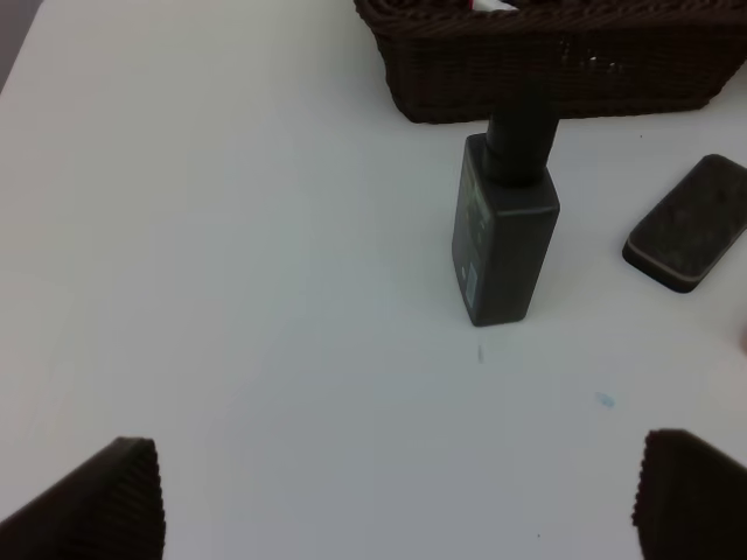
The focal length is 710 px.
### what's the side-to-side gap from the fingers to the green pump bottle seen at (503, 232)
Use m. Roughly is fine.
right 0.06

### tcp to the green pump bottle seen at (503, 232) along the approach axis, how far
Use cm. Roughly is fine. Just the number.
22

